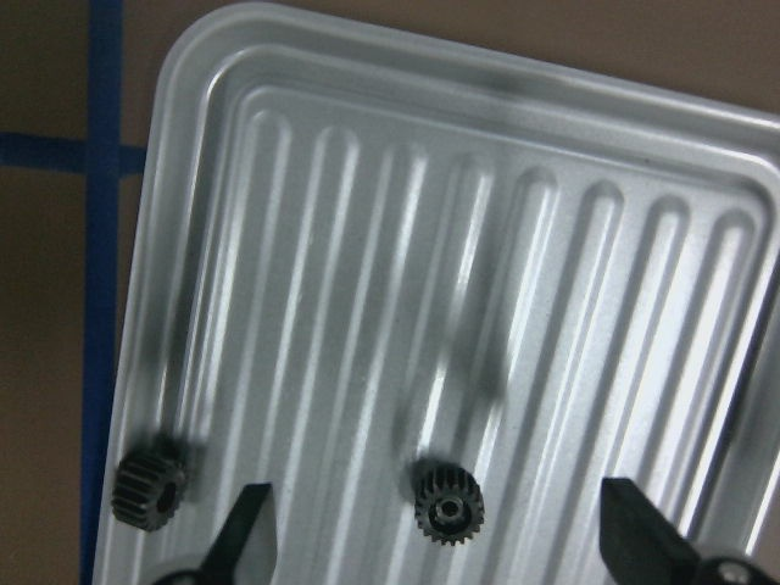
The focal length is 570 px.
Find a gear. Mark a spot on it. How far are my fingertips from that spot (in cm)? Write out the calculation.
Where the fingertips would meet: pixel (434, 496), depth ≈ 16.0 cm
Gear: pixel (447, 499), depth ≈ 17.5 cm
Ahead = object depth - fingertip depth = 17.5 - 16.0 = 1.5 cm
Right of the fingertips ≈ 0.5 cm
Down from the fingertips ≈ 0.6 cm
Straight-line distance = √(ahead² + right² + down²) = √(1.5² + 0.5² + 0.6²) = 1.7 cm
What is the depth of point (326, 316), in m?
0.176
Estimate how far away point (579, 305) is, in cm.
17.4
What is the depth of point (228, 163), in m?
0.169
